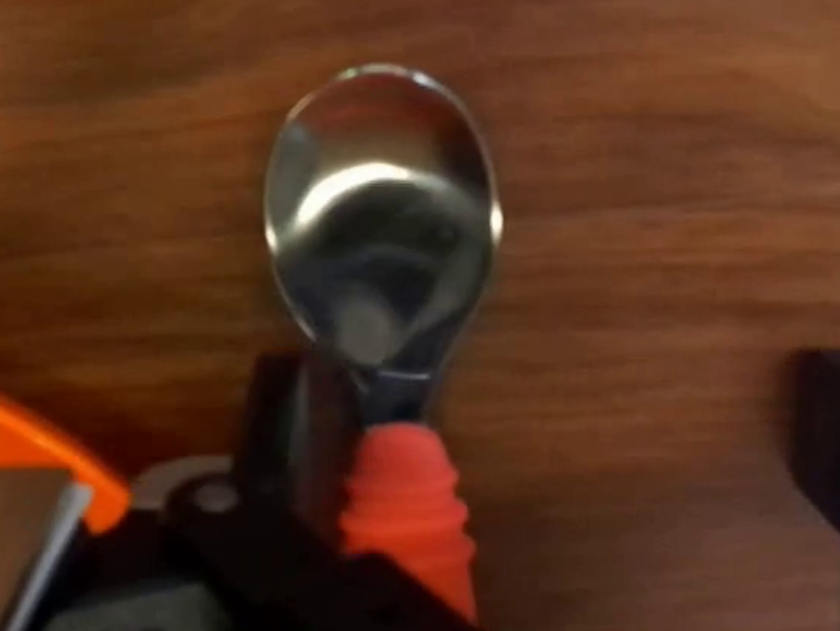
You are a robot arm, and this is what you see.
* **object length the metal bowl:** 2 in
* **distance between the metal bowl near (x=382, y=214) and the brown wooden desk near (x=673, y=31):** 2 in
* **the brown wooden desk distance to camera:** 6 in
